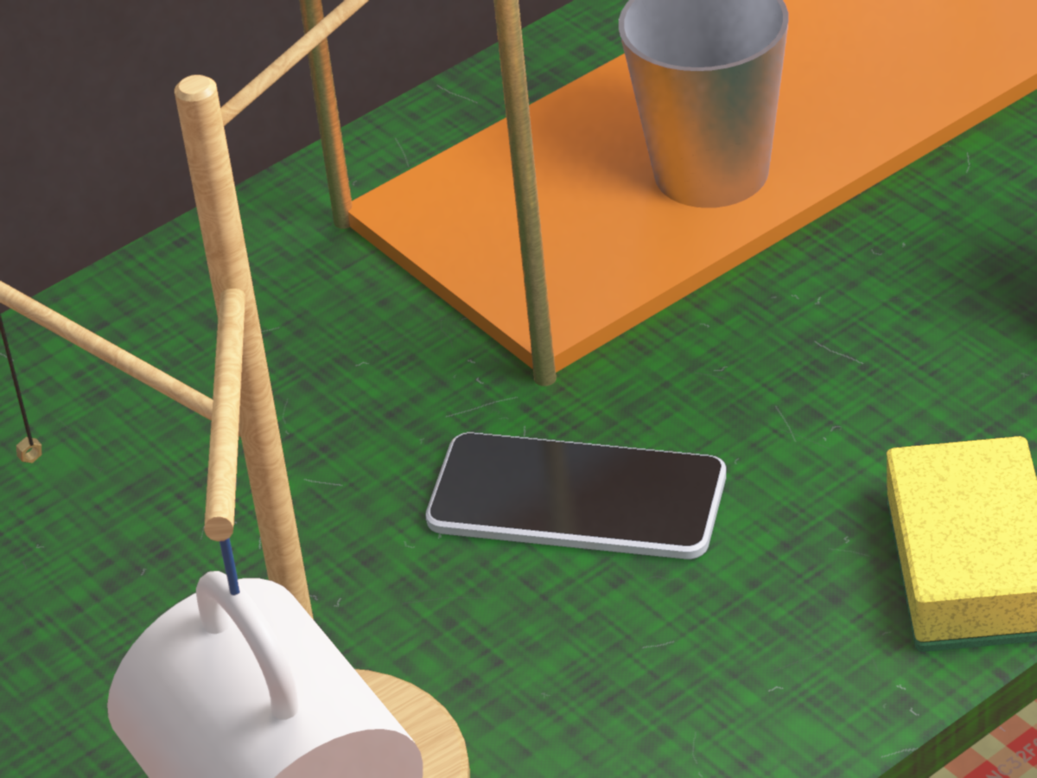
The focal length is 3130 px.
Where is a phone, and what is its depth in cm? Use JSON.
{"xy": [577, 495], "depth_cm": 155.0}
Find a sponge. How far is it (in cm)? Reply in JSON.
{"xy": [966, 541], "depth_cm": 146.5}
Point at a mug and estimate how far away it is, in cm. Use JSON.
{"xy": [251, 694], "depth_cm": 112.0}
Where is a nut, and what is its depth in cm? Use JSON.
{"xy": [32, 454], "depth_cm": 136.6}
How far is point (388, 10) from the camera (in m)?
2.285
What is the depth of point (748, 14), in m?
1.695
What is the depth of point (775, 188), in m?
1.714
